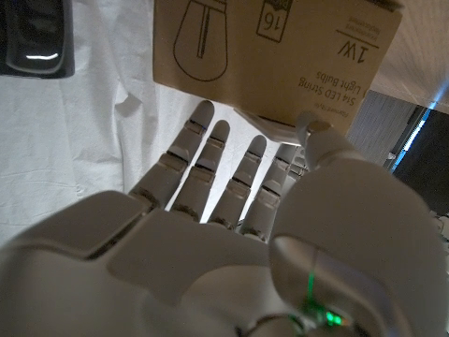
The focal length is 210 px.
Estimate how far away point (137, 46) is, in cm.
53.8
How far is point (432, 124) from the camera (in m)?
1.53
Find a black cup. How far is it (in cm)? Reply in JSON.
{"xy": [36, 37], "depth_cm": 10.9}
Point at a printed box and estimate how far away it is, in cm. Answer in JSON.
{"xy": [269, 56], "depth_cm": 13.7}
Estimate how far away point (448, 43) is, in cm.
16.1
